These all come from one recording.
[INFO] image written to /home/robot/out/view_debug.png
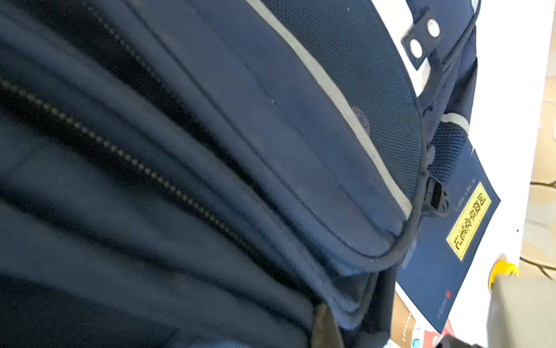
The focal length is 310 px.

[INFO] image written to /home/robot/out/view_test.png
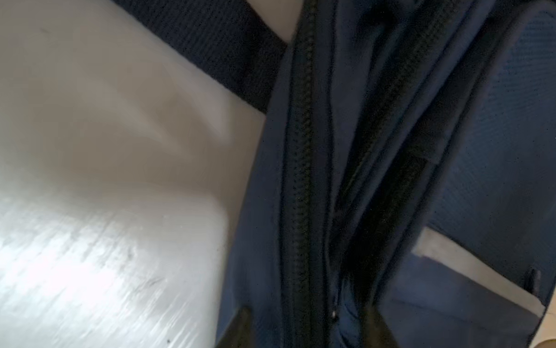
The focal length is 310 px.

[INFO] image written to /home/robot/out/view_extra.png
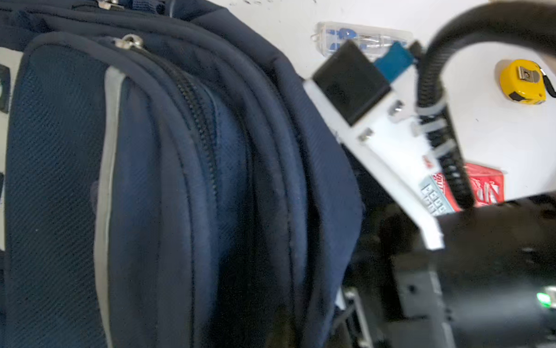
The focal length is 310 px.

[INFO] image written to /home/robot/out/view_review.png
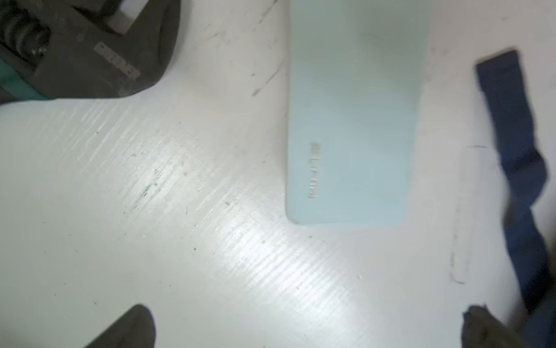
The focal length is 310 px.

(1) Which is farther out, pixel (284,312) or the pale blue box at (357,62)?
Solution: Pixel (284,312)
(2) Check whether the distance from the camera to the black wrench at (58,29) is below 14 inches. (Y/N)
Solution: Y
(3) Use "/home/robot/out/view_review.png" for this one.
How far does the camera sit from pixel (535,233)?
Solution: Approximately 7.5 inches
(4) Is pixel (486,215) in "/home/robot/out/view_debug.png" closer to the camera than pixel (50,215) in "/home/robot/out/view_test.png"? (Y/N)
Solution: N
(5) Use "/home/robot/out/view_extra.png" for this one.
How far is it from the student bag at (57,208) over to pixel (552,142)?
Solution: Approximately 21.5 inches
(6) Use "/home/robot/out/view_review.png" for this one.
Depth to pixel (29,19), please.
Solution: Approximately 5.7 inches
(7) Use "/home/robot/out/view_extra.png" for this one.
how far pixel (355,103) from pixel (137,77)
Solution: Approximately 3.0 inches
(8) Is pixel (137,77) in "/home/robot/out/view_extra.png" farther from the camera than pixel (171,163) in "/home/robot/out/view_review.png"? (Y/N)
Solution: N
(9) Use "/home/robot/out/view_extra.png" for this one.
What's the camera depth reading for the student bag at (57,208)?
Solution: Approximately 6.3 inches
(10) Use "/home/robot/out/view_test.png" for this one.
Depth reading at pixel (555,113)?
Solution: Approximately 6.0 inches
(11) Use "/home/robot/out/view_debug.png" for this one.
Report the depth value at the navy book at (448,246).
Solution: Approximately 12.9 inches
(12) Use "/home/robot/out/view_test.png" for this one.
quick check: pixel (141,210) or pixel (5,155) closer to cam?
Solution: Pixel (5,155)
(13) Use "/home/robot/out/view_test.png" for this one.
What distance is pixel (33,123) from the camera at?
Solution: Approximately 3.3 inches
